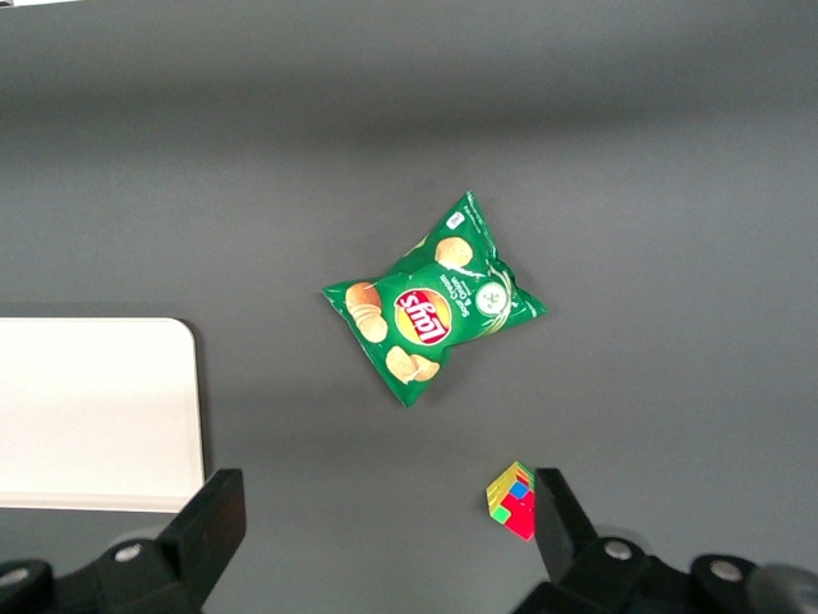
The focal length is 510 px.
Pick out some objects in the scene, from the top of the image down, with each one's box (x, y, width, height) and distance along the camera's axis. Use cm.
green chip bag: [323, 192, 224, 215]; 50.6 cm
colorful puzzle cube: [486, 462, 48, 78]; 55.7 cm

